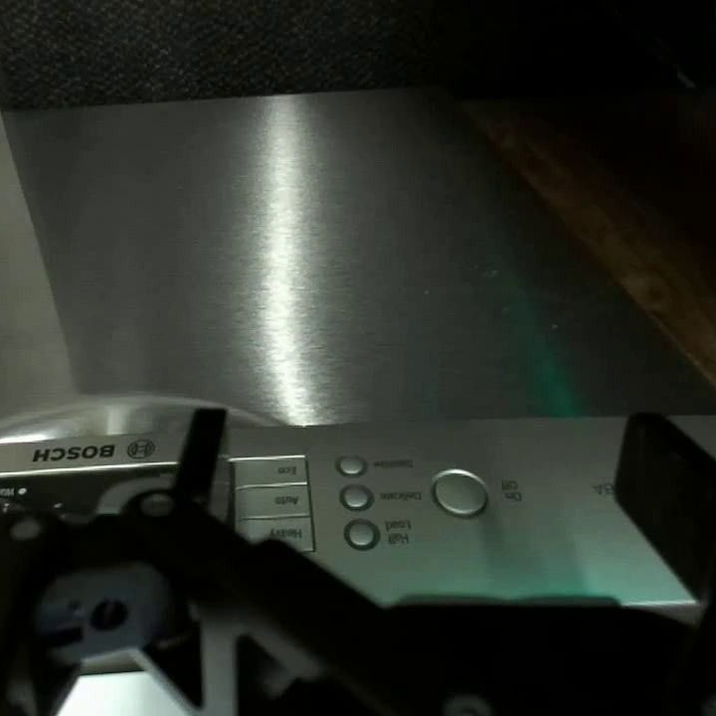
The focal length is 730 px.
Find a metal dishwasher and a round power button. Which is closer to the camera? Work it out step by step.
Metal dishwasher: pixel (180, 248), depth ≈ 51.6 cm
Round power button: pixel (459, 491), depth ≈ 28.8 cm
Depths: 28.8 < 51.6
Answer: round power button
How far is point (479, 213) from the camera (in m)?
0.542
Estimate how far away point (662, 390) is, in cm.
35.4
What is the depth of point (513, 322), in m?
0.411
